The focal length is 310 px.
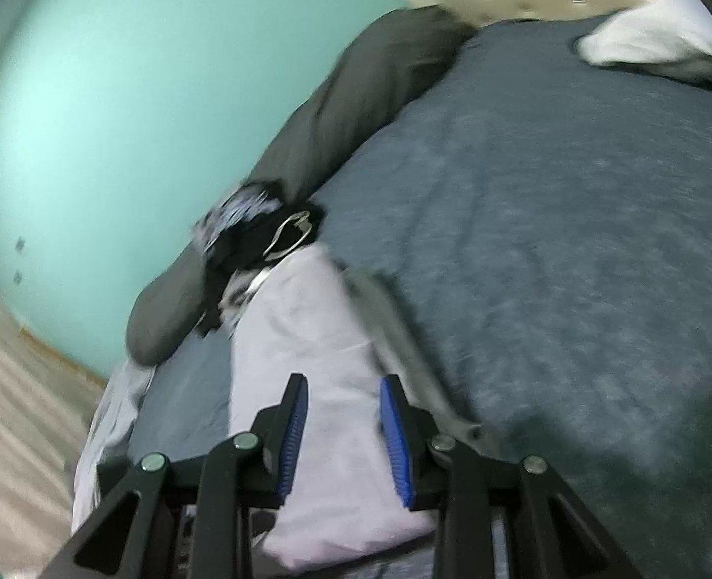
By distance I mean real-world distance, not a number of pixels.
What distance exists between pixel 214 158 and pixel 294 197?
1.482 ft

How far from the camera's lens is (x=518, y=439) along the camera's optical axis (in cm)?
15.2

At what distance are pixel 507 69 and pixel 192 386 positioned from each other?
993 mm

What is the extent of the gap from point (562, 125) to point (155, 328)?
133.0cm

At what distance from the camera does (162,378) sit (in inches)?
37.70

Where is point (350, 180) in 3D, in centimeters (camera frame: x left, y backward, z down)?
(1.2, -72.5, -26.9)

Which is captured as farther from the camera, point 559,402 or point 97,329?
point 97,329

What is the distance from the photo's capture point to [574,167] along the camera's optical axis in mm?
222

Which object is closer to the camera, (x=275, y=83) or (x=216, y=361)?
(x=216, y=361)

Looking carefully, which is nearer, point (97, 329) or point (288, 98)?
point (288, 98)

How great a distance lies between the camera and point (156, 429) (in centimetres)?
68.2

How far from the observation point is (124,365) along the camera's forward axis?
119.0 centimetres

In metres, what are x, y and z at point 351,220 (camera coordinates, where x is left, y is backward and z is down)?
(0.007, -0.555, -0.126)

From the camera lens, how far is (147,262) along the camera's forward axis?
118.2 centimetres

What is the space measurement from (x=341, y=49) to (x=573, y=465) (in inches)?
48.80

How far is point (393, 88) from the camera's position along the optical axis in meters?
0.72

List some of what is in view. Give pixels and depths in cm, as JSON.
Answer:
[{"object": "bedspread", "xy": [571, 261], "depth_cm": 18.6}]

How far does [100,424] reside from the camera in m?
1.02
